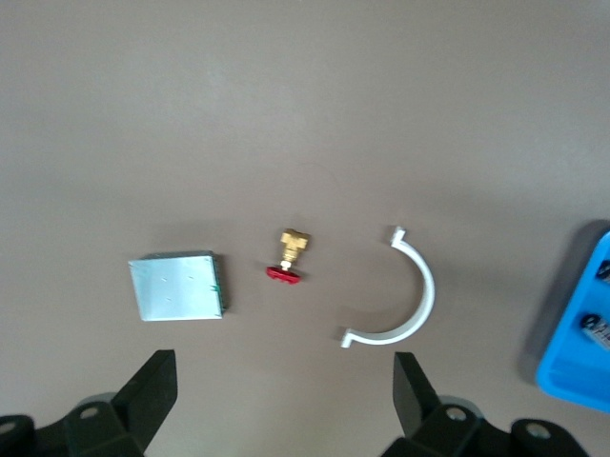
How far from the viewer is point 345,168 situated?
51.9 centimetres

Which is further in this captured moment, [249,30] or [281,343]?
[281,343]

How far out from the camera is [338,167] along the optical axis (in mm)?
520

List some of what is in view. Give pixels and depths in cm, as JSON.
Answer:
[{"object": "plate", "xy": [178, 286], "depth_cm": 54.9}]

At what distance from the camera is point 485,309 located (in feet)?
1.77

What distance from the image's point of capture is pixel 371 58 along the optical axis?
483 mm

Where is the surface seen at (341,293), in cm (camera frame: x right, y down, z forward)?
(5.1, 9.3, 56.1)

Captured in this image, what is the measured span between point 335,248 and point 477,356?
273mm

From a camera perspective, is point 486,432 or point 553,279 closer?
point 486,432

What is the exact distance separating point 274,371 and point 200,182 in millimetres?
325

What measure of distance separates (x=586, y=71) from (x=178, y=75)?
1.752ft

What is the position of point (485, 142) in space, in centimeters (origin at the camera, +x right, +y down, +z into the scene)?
(23.7, -12.1, 49.0)

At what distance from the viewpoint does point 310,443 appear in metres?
0.63

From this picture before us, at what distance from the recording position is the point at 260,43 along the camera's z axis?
0.49 metres

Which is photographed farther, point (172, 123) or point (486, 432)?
point (172, 123)

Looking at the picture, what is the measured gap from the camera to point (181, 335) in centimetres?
60.8

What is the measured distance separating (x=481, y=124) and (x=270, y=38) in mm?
304

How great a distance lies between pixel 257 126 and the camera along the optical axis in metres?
0.52
